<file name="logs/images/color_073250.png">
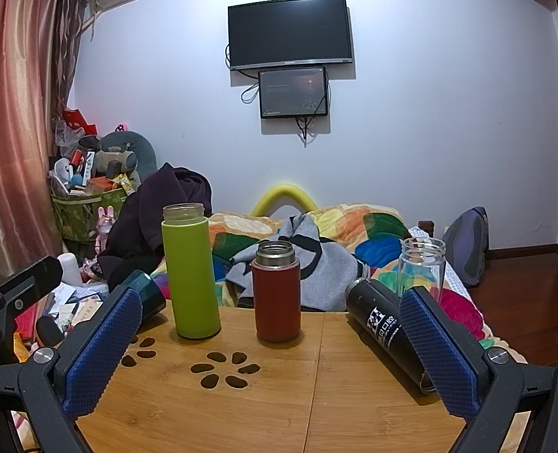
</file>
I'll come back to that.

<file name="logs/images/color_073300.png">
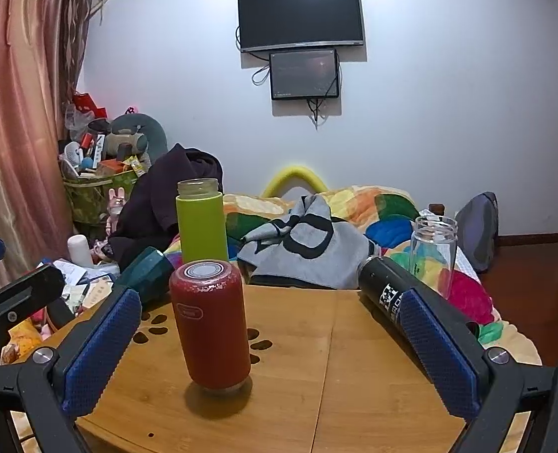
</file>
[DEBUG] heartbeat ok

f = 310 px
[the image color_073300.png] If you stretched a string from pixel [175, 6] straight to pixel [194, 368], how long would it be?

That's roughly 2.250 meters.

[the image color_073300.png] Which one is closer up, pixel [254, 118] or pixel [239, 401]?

Pretty sure it's pixel [239, 401].

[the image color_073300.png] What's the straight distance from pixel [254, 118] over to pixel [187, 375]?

roughly 1.780 meters

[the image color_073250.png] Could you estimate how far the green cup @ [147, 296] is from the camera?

0.414 meters, roughly.

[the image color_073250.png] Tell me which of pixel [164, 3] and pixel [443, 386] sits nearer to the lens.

The closer one is pixel [443, 386].

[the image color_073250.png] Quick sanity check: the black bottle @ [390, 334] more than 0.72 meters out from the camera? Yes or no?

no

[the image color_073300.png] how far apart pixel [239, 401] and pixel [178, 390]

0.064 meters

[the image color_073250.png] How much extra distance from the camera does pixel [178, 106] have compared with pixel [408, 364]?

Pixel [178, 106] is 1.602 meters farther back.

